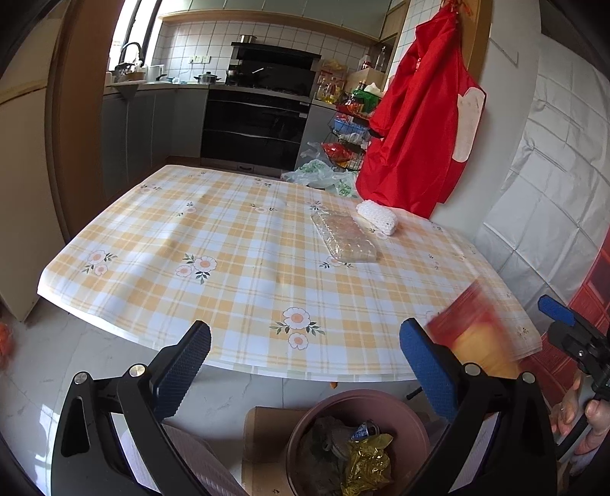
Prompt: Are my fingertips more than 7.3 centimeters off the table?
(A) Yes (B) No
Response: A

